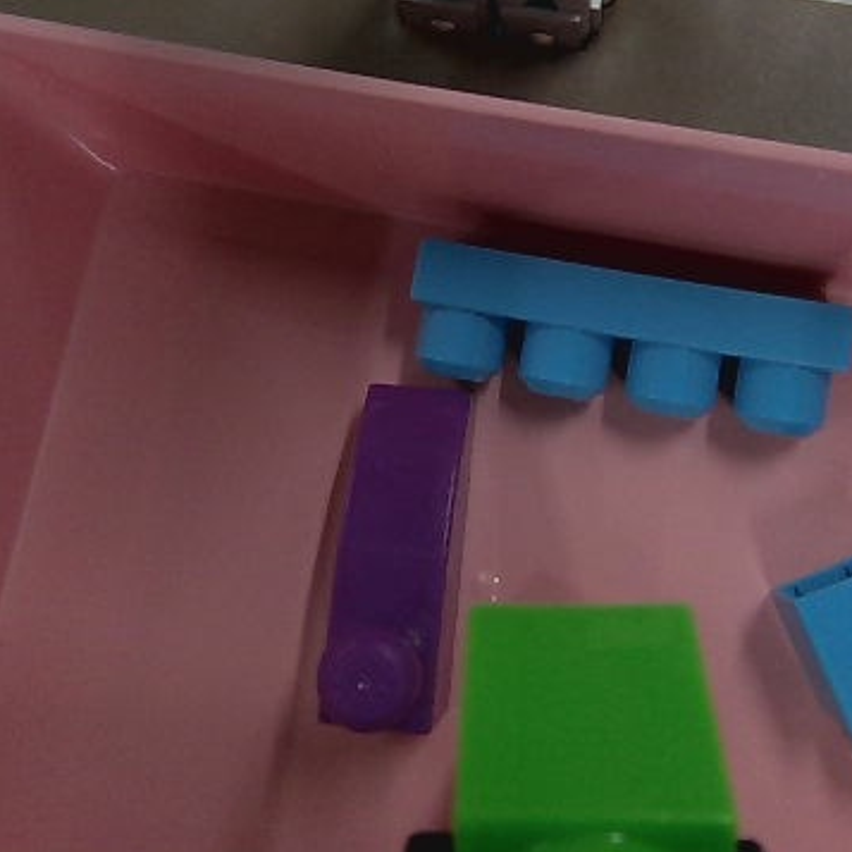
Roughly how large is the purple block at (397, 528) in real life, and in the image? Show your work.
Physical size ≈ 9.3 cm
Edge pixels: (378, 728), (412, 388)
Apparent size = √((412 − 378)² + (728 − 388)²) = 342 px
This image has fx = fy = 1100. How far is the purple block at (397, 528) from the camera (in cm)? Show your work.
Depth = focal length × physical size / apparent size = 1100 × 9.3 / 342 = 29.9 cm
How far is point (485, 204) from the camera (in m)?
0.332
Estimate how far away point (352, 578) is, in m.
0.301
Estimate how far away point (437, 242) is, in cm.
32.6
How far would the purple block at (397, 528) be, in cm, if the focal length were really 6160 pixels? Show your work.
Depth = focal length × physical size / apparent size = 6160 × 9.3 / 342 = 167.5 cm
